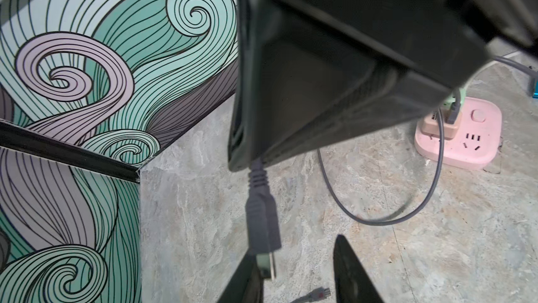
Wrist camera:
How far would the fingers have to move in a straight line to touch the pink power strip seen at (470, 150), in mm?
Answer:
Distance is 306 mm.
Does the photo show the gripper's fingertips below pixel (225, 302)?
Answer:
No.
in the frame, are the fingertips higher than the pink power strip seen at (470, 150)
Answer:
No.
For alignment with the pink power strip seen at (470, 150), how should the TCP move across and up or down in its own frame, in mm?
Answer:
It's 237 mm right and 75 mm down.
